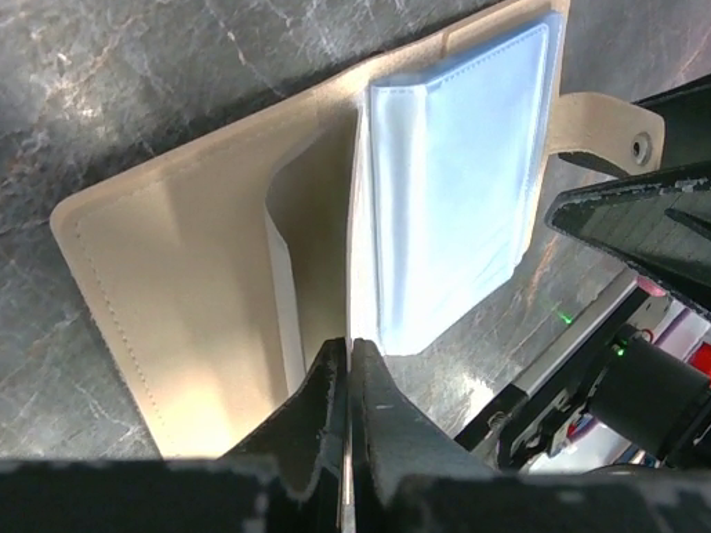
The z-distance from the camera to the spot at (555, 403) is 14.5 in.
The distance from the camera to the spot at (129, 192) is 4.5 in.
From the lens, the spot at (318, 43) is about 5.1 in away.
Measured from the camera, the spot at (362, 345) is 5.4 in away.
